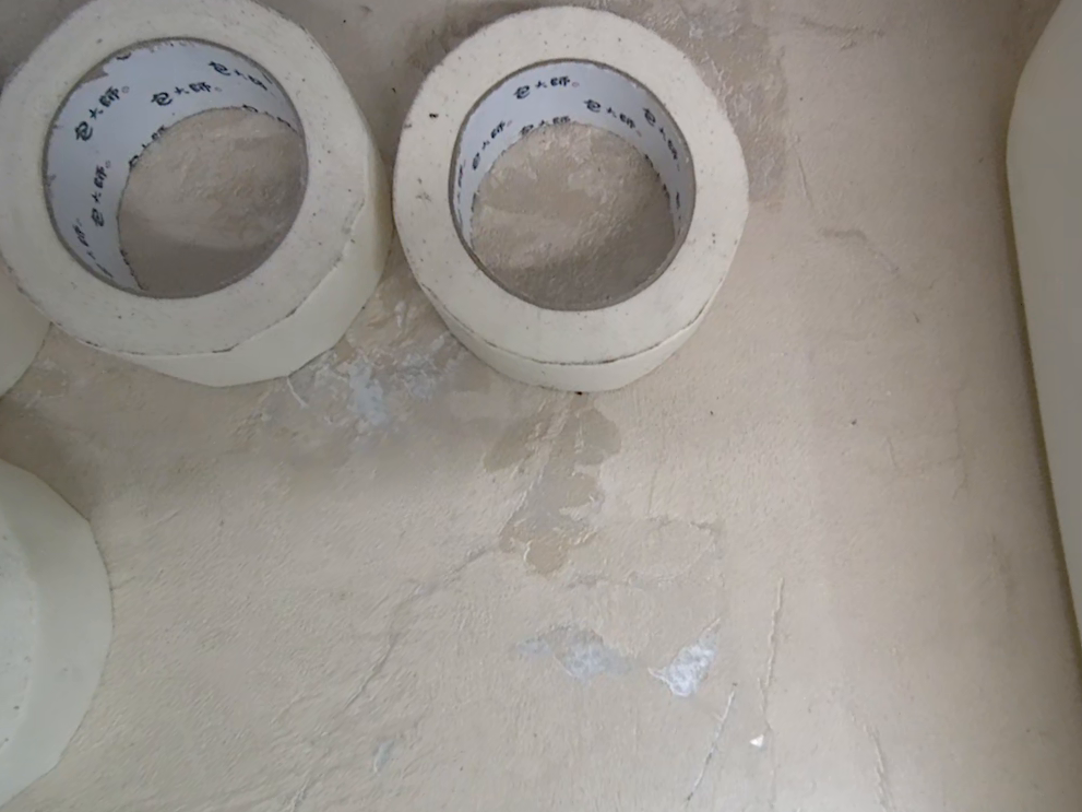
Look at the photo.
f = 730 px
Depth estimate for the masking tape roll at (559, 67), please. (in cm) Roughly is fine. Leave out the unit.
24
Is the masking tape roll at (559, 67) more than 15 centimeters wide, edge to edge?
Nope
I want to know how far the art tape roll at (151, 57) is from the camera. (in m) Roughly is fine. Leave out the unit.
0.23
